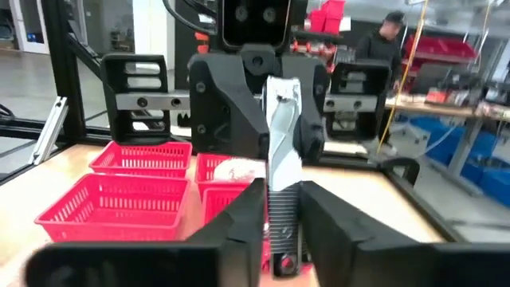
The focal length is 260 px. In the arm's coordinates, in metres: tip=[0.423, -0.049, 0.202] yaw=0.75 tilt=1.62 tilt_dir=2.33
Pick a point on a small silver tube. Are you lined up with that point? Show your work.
Small silver tube: at (280, 151)
Where the gripper would land if it went straight down: (281, 188)
Offset right in the image ≈ -0.002 m
Offset up in the image ≈ -0.001 m
Image right, in the arm's axes = (cos(yaw), sin(yaw)) = (cos(0.75), sin(0.75)) = (0.732, 0.682)
Image up, in the arm's axes = (-sin(yaw), cos(yaw)) = (-0.682, 0.732)
Move = offset right × image right + offset up × image up = -0.002 × (0.732, 0.682) + (-0.001) × (-0.682, 0.732) = (-0.001, -0.002) m
Goal = tip + move = (0.423, -0.049) + (-0.001, -0.002) = (0.422, -0.051) m
Length of the move = √((-0.001)² + (-0.002)²) = 0.002 m
Lined up (within 0.02 m)? 0.002 < 0.02, so yes
